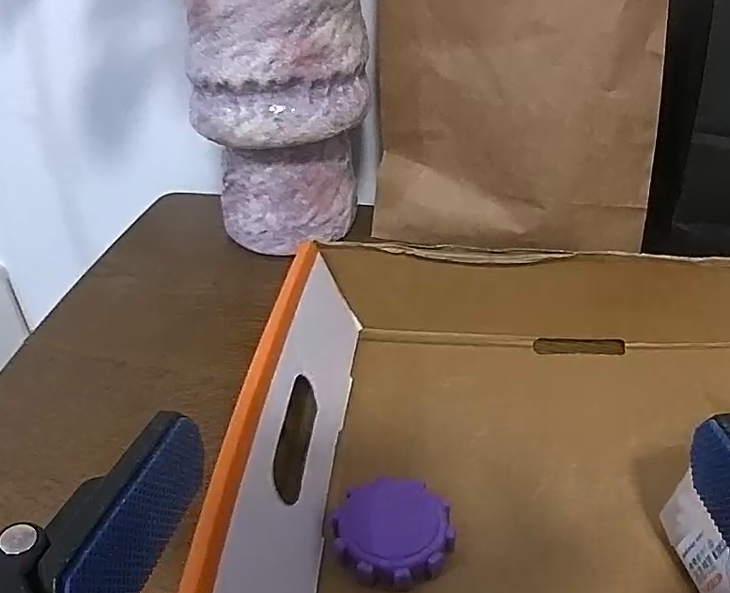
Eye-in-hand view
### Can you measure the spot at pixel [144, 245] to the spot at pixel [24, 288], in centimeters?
40.6 cm

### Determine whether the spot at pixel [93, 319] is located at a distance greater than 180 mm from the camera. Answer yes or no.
yes

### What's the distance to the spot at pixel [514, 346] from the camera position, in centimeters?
34.2 cm

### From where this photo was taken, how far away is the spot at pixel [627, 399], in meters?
0.302 m

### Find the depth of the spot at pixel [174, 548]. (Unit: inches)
9.6 in

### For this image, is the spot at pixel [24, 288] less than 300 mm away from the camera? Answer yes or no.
no

